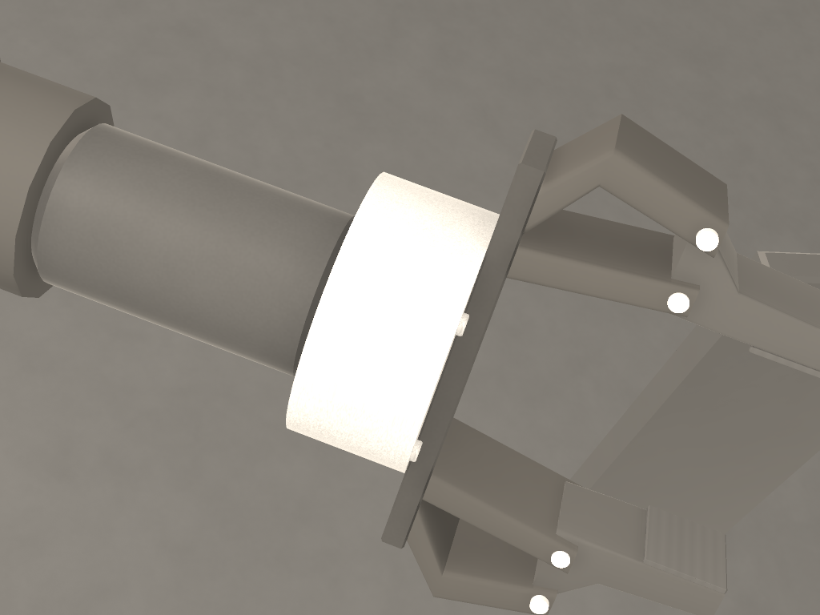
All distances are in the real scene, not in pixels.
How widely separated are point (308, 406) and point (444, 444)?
0.151 feet

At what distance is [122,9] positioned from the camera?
1825mm

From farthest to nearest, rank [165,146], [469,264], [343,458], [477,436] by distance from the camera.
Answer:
[343,458]
[477,436]
[165,146]
[469,264]

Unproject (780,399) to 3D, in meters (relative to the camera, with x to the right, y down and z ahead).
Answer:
(0.369, 0.092, 1.253)

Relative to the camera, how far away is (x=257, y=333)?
0.279 meters

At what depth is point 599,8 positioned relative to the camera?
2102 millimetres

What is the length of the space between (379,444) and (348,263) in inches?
1.63

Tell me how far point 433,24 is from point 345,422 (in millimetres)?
1769

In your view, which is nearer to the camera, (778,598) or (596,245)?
(596,245)

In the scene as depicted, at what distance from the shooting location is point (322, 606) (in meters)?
1.405

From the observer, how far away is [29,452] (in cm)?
141.6

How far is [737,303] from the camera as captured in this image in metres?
0.262

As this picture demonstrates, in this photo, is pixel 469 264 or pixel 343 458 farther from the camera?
pixel 343 458

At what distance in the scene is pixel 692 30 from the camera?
6.998ft

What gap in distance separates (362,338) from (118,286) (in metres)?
0.060

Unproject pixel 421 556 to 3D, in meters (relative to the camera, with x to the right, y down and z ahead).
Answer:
(0.003, 0.060, 0.304)

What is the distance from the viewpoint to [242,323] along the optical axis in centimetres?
27.9

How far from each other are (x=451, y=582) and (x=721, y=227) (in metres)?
0.111

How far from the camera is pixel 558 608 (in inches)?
58.18

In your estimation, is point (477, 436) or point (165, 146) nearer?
point (165, 146)

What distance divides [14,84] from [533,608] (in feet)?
0.564

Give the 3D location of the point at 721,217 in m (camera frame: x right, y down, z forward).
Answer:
(0.063, -0.018, 0.255)

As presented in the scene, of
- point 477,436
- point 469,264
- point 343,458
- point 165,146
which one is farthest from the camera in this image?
point 343,458
